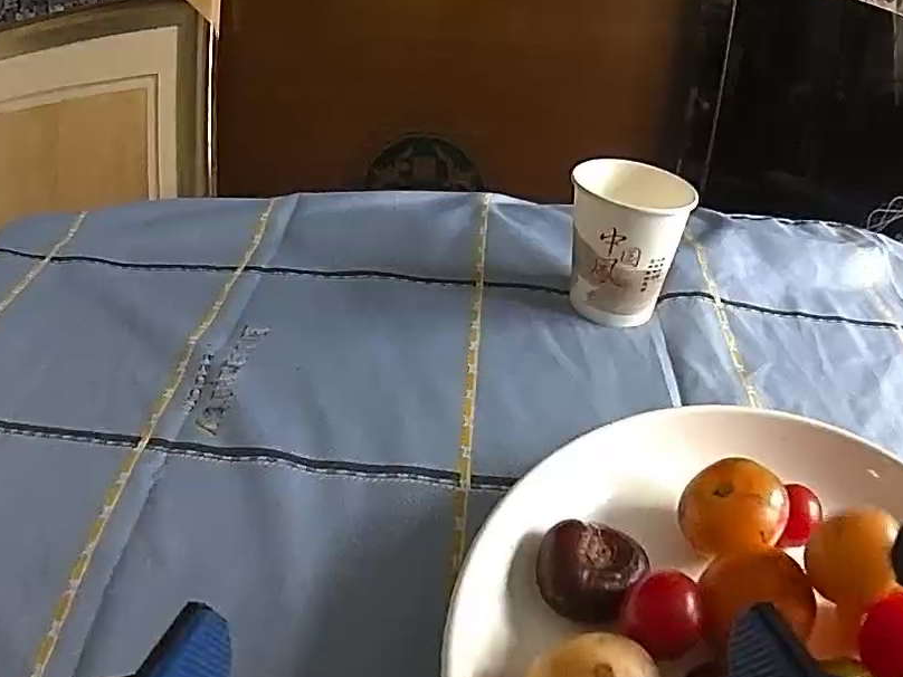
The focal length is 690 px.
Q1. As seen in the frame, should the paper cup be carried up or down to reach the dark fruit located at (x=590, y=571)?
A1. down

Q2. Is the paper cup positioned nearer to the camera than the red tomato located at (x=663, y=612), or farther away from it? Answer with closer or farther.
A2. farther

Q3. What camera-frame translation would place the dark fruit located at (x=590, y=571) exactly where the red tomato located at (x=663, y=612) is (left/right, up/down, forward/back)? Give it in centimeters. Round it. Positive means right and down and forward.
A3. (2, 1, -2)

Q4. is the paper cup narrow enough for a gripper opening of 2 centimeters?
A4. No

